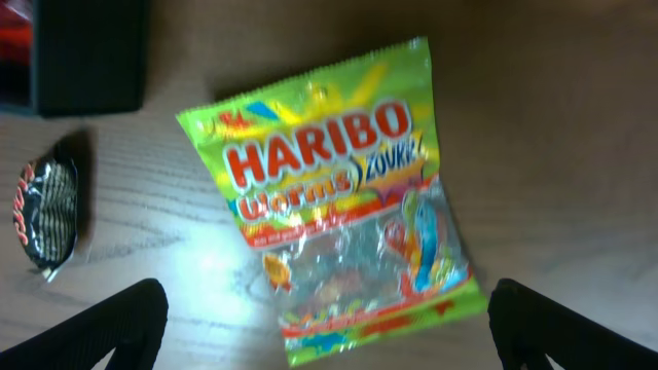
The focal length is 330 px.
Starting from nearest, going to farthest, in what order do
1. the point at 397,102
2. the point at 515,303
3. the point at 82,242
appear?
1. the point at 515,303
2. the point at 397,102
3. the point at 82,242

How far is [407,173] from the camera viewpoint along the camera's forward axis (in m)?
0.201

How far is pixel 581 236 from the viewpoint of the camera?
244mm

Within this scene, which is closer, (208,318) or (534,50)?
(534,50)

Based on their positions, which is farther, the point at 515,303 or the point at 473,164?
the point at 473,164

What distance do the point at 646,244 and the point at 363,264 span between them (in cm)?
22.4

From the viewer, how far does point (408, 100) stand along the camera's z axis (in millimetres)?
195

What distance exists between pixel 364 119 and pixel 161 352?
0.718 feet

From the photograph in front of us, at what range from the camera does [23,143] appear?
0.657 ft

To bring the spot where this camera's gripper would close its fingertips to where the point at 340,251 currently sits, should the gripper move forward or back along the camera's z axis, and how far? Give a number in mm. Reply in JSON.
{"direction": "forward", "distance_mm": 102}

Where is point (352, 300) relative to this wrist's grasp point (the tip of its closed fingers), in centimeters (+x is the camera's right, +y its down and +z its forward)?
(1.7, 3.9, 11.6)

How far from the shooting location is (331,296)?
0.683ft

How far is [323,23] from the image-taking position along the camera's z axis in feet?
0.647

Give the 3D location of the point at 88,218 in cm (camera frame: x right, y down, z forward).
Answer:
(-15.3, 2.3, 21.4)

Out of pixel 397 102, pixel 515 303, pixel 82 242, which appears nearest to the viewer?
pixel 515 303

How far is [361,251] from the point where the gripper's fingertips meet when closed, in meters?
0.105

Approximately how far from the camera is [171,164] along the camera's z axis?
0.689ft

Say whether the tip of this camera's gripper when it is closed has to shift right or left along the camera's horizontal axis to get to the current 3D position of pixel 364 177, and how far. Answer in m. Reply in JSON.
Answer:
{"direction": "right", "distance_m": 0.022}

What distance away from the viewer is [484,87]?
0.700 feet

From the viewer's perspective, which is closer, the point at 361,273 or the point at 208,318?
the point at 361,273

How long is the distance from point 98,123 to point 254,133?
99 millimetres

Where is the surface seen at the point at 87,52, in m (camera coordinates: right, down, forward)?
(-0.106, -0.058, 0.147)

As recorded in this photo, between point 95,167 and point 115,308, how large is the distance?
17.0cm

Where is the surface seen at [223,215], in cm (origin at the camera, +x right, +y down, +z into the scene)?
(-6.7, 2.1, 22.0)

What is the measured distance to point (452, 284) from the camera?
0.218 m

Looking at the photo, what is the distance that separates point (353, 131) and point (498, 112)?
10.2 cm

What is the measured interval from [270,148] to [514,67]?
0.163 meters
